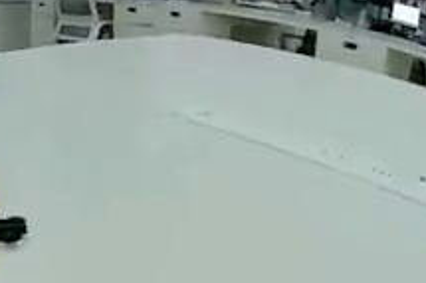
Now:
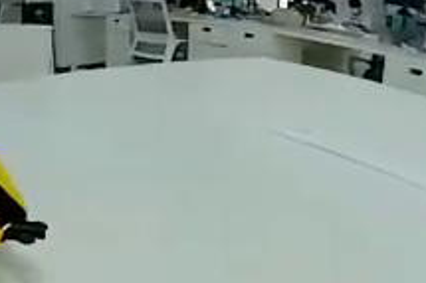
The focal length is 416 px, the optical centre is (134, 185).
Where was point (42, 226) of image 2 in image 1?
moved
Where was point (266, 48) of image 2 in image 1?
[193, 26]
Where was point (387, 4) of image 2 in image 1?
out of view
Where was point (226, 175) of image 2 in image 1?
[106, 178]
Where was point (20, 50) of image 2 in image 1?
out of view
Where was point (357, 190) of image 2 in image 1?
[279, 190]
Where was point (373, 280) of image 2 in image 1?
out of view
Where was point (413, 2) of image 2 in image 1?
out of view
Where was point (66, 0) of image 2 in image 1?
out of view
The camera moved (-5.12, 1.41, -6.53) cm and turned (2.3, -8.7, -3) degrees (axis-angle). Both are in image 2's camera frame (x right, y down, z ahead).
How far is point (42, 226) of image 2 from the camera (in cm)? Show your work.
In image 1: it moved, so can't triangulate
Depth ~ 20.7 cm
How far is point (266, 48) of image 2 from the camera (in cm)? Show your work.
In image 1: (193, 26)
Lens distortion: too large to triangulate
Depth ~ 248.1 cm
